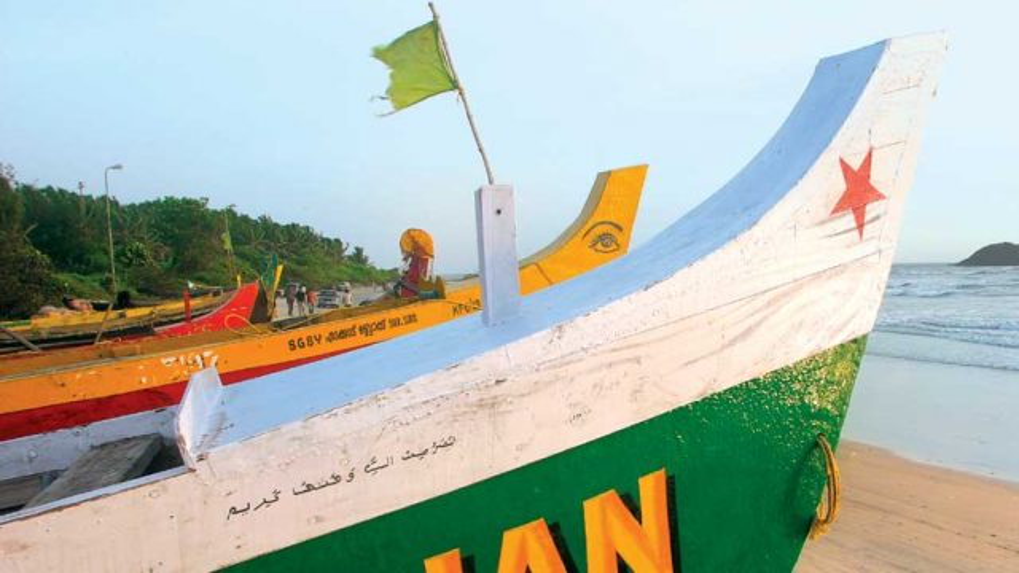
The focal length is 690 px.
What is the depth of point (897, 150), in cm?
244.0
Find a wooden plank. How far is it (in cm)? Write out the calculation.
Location: (102, 468)
Endpoints: (26, 503), (161, 440)
Apparent span = √((161 − 26)² + (503 − 440)²) = 149 px
Actual span ≈ 50.7 cm
Distance = focal length × actual span ÷ apparent span = 690 × 50.7 ÷ 149 = 234.8 cm
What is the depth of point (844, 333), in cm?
252.5
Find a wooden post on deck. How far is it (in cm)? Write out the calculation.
Location: (497, 253)
Endpoints: (494, 185), (500, 322)
Apparent span = √((500 − 494)² + (322 − 185)²) = 137 px
Actual span ≈ 41.6 cm
Distance = focal length × actual span ÷ apparent span = 690 × 41.6 ÷ 137 = 209.5 cm
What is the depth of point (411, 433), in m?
1.831
